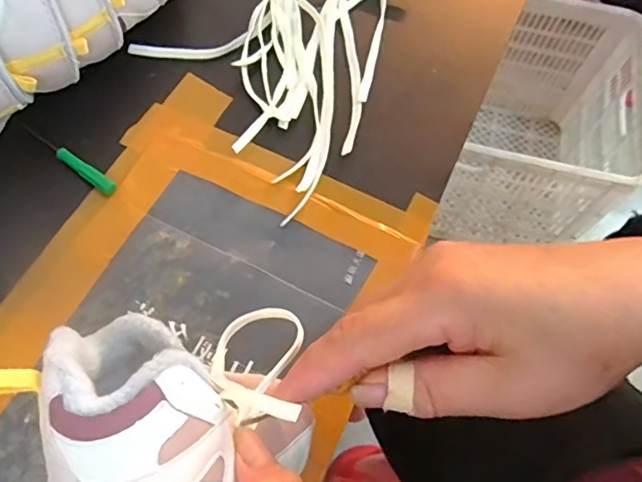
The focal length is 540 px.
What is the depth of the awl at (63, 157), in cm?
35.9
